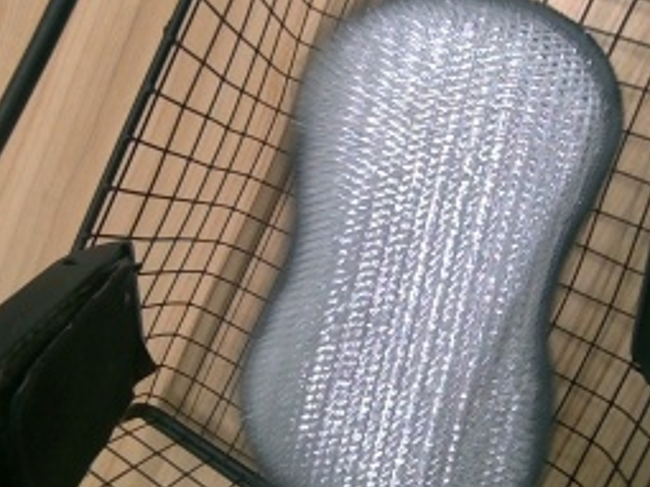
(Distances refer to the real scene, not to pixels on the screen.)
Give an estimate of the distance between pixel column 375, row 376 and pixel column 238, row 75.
about 12.3 centimeters
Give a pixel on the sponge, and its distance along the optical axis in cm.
column 437, row 271, 16.2 centimeters
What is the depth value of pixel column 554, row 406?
about 16.1 centimeters
